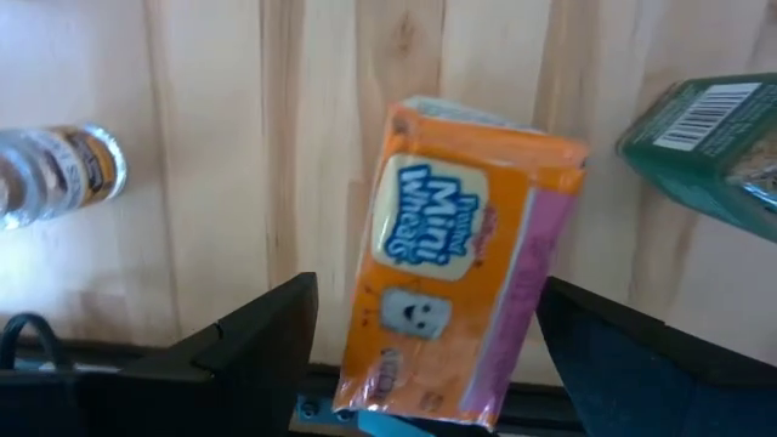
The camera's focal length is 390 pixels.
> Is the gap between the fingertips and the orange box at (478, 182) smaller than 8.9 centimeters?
Yes.
